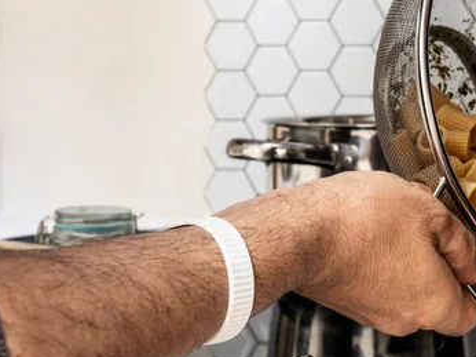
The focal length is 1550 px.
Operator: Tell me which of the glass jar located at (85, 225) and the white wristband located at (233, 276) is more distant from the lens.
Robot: glass jar
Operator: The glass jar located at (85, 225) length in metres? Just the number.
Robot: 0.10
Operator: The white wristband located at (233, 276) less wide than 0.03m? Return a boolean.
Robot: true
